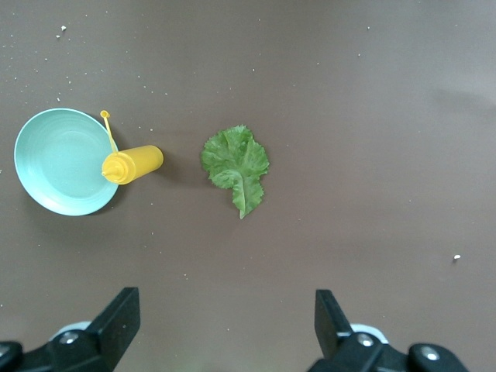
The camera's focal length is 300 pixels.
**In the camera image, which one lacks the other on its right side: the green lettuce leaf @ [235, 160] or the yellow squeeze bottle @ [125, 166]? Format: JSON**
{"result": "the green lettuce leaf"}

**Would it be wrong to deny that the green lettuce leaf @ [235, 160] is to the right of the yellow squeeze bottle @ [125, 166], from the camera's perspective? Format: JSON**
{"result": "yes"}

